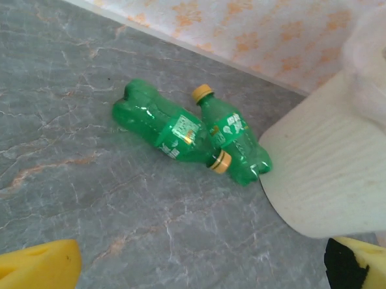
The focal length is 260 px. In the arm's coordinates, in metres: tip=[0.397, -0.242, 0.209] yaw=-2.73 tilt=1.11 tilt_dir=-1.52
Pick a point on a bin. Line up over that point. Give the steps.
Bin: at (338, 176)
Where the gripper would land: (81, 286)
Error right in the image: about 0.246 m
Error up in the image: about 0.124 m
Image right, in the arm's axes = (cos(yaw), sin(yaw)) = (cos(-2.73), sin(-2.73)) = (-0.916, -0.400)
Image up, in the arm's axes = (-sin(yaw), cos(yaw)) = (0.400, -0.916)
Move = error right * image right + error up * image up = 0.246 * (-0.916, -0.400) + 0.124 * (0.400, -0.916) = (-0.176, -0.212) m
New position = tip + move = (0.397, -0.242) + (-0.176, -0.212) = (0.221, -0.454) m
Length of the move = sqrt((-0.176)^2 + (-0.212)^2) = 0.276 m
Already lined up (within 0.02 m)? 0.276 >= 0.02, so no
